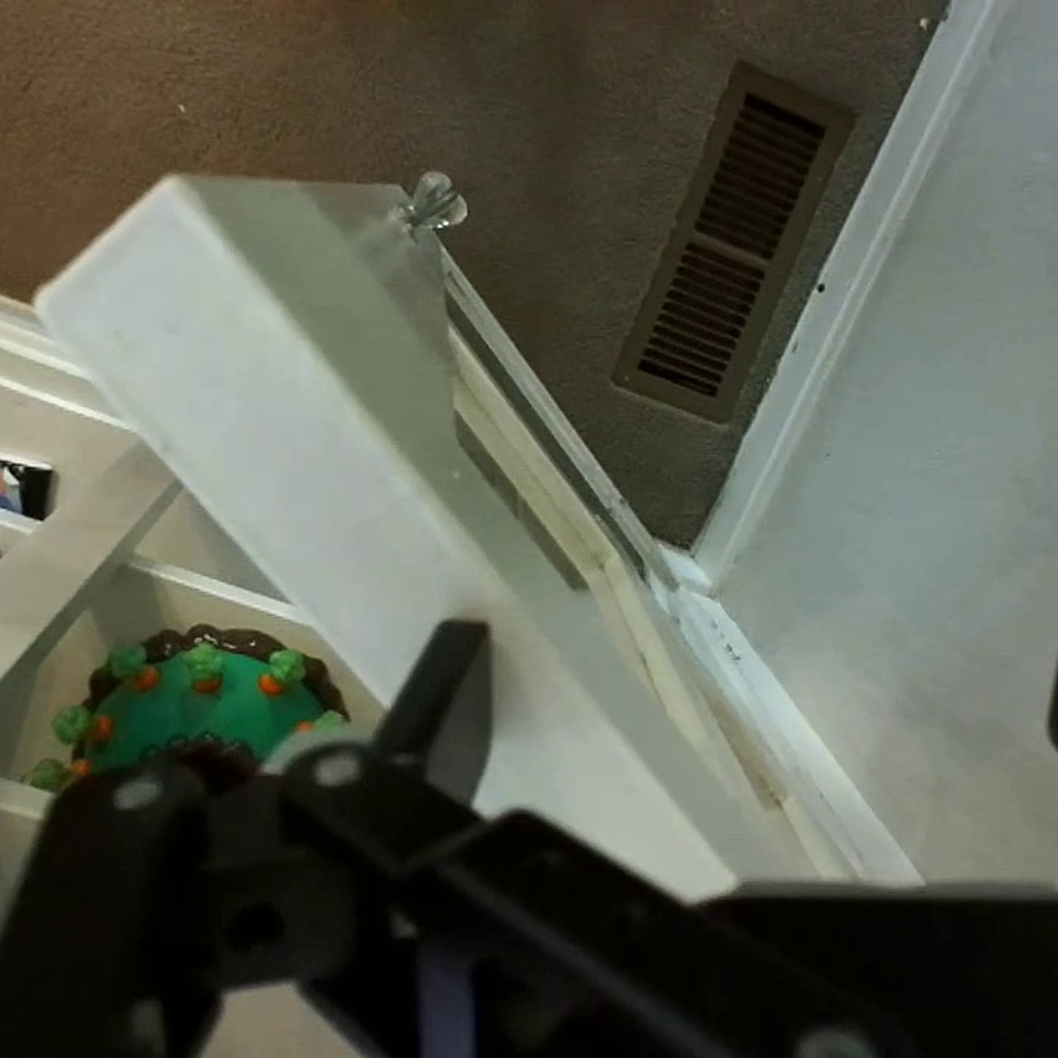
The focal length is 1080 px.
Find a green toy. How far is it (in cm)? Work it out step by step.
Pixel: (203, 692)
Edge pixels: (59, 712), (339, 692)
Size in pixels = sqrt((339 - 59)**2 + (712 - 692)**2) = 281 px
Actual size ~ 17.6 cm
Distance from the camera = focal length * actual size / size in pixels = 1080 * 17.6 / 281 = 67.6 cm
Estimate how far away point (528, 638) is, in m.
0.16
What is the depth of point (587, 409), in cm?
115.2
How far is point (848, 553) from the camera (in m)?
0.93
